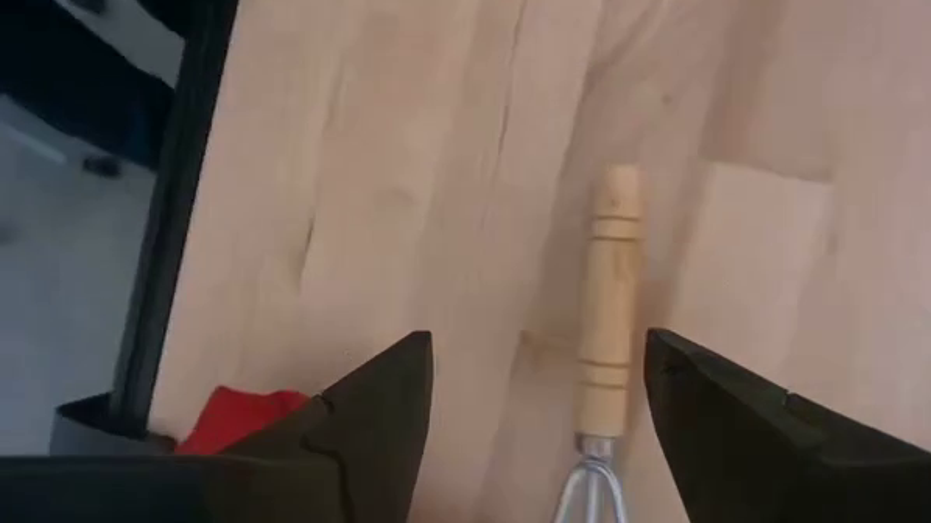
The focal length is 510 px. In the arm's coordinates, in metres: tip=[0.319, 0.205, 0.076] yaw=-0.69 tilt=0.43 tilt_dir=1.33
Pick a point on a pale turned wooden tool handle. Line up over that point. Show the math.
Pale turned wooden tool handle: at (614, 246)
Where the gripper would land: (564, 319)
Offset right in the image ≈ 0.018 m
Offset up in the image ≈ 0.027 m
Image right, in the arm's axes = (cos(yaw), sin(yaw)) = (cos(-0.69), sin(-0.69)) = (0.771, -0.637)
Image up, in the arm's axes = (-sin(yaw), cos(yaw)) = (0.637, 0.771)
Move = offset right × image right + offset up × image up = 0.018 × (0.771, -0.637) + 0.027 × (0.637, 0.771) = (0.031, 0.009) m
Goal = tip + move = (0.319, 0.205) + (0.031, 0.009) = (0.350, 0.214) m
Distance to move = √(0.031² + 0.009²) = 0.032 m
Lined up to begin with (within 0.02 m)? 0.032 ≥ 0.02, so no
